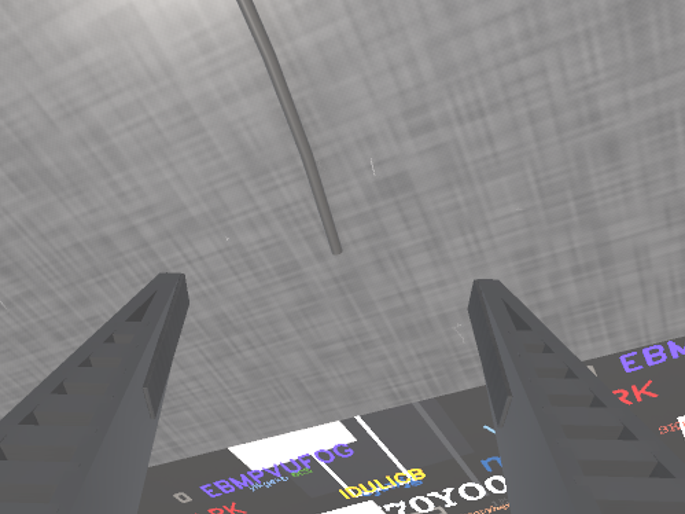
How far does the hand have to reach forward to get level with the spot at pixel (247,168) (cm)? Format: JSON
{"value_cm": 10.4}

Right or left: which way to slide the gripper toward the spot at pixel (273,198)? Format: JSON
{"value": "left"}

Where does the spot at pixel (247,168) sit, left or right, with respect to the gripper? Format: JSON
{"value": "left"}

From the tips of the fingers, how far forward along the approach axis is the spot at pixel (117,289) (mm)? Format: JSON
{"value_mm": 104}

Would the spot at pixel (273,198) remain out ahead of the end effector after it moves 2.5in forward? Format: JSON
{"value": true}

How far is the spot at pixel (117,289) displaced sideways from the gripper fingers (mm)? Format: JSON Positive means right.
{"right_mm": -90}

